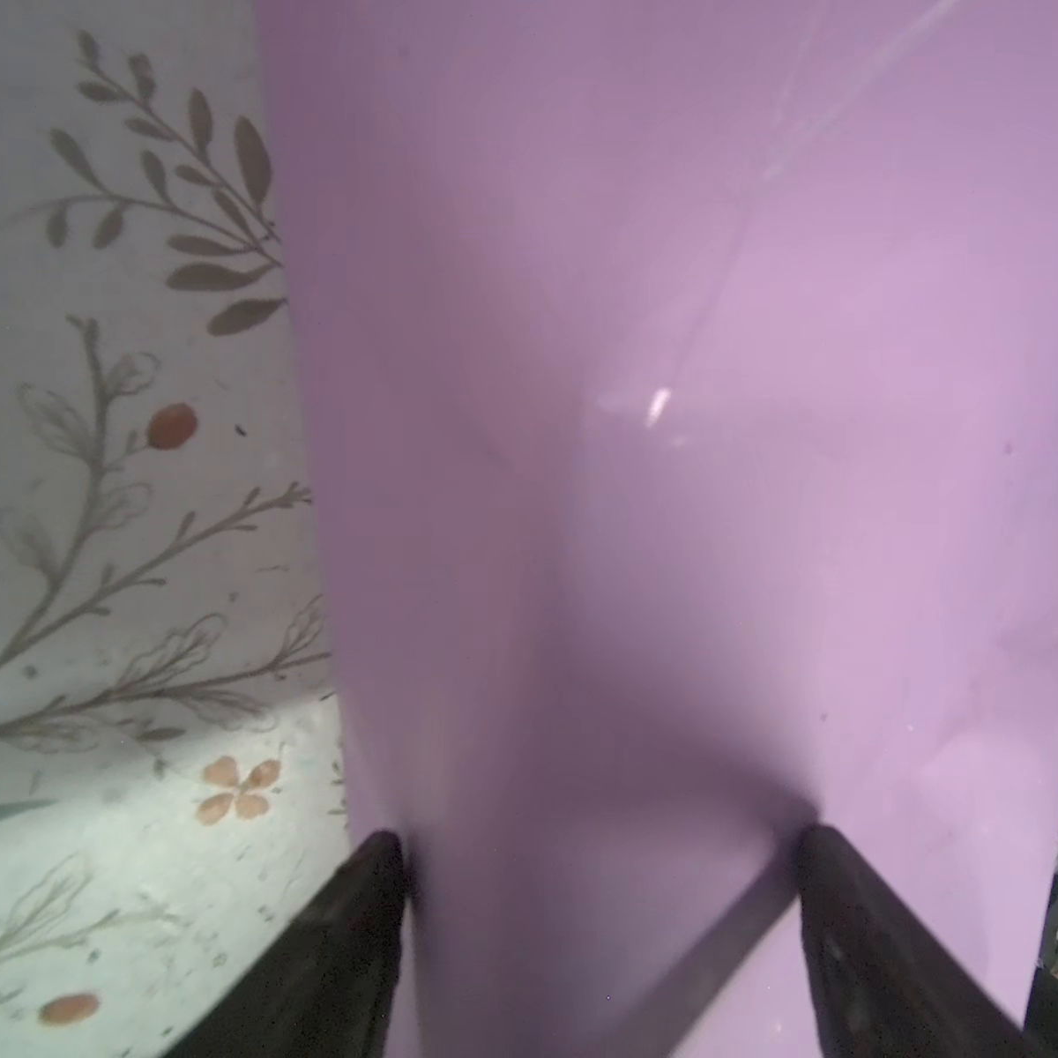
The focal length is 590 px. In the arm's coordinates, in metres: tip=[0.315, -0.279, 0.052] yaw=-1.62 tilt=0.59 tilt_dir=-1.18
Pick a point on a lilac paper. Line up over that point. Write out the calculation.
Lilac paper: at (741, 284)
Going straight down, the gripper lands at: (602, 864)
Error right in the image ~ 0.000 m
Error up in the image ~ 0.079 m
Image right, in the arm's axes = (cos(yaw), sin(yaw)) = (cos(-1.62), sin(-1.62)) = (-0.049, -0.999)
Image up, in the arm's axes = (-sin(yaw), cos(yaw)) = (0.999, -0.049)
Move = error right * image right + error up * image up = 0.000 * (-0.049, -0.999) + 0.079 * (0.999, -0.049) = (0.079, -0.004) m
New position = tip + move = (0.315, -0.279) + (0.079, -0.004) = (0.394, -0.283) m
Distance to move = sqrt(0.079**2 + (-0.004)**2) = 0.079 m
Lined up to begin with (within 0.02 m)? 0.079 >= 0.02, so no
